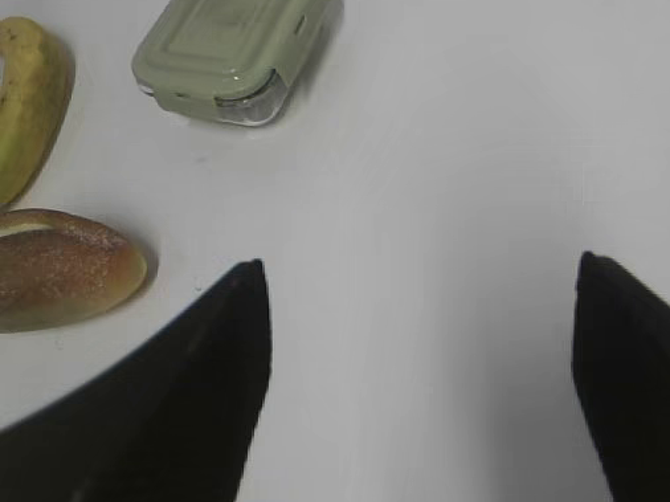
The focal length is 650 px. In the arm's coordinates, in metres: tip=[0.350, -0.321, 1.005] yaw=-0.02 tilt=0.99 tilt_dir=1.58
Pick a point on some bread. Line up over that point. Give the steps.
Bread: at (69, 268)
Spot straight below the gripper: (432, 477)
Gap right in the image ≈ -0.192 m
Gap up in the image ≈ 0.102 m
Image right, in the arm's axes = (cos(yaw), sin(yaw)) = (cos(-0.02), sin(-0.02)) = (1.000, -0.020)
Image up, in the arm's axes = (-sin(yaw), cos(yaw)) = (0.020, 1.000)
Move = gap right × image right + gap up × image up = -0.192 × (1.000, -0.020) + 0.102 × (0.020, 1.000) = (-0.190, 0.106) m
New position = tip + move = (0.350, -0.321) + (-0.190, 0.106) = (0.160, -0.215) m
Distance to move = √((-0.190)² + 0.106²) = 0.218 m
Already lined up (within 0.02 m)? 0.218 ≥ 0.02, so no
